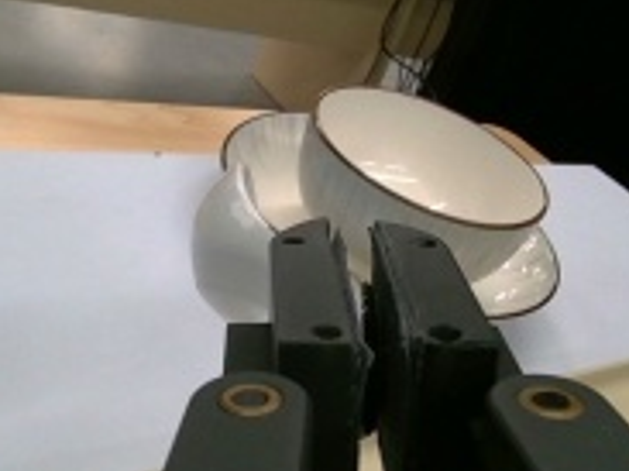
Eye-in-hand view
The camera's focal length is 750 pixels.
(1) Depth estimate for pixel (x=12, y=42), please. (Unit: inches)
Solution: I'd estimate 80.0 in.
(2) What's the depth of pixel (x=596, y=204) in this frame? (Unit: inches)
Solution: That's 22.4 in.
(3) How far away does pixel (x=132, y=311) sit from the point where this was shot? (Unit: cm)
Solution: 29.1 cm, roughly.
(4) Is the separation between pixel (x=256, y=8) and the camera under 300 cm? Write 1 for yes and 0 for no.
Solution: 1
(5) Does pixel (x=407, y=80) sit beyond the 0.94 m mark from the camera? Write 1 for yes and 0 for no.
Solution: 1
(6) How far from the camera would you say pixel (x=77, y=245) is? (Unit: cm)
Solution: Around 31.4 cm.
